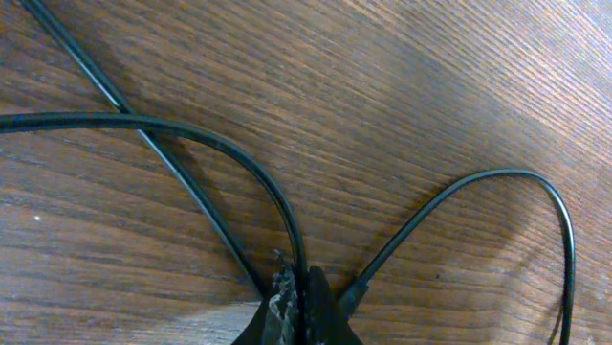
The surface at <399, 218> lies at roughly 4.6 inches from the camera.
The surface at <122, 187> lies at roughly 3.2 inches from the camera.
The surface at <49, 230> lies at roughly 2.9 inches from the camera.
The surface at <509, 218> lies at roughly 5.6 inches from the camera.
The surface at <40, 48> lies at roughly 2.8 inches from the camera.
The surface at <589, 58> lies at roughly 6.2 inches from the camera.
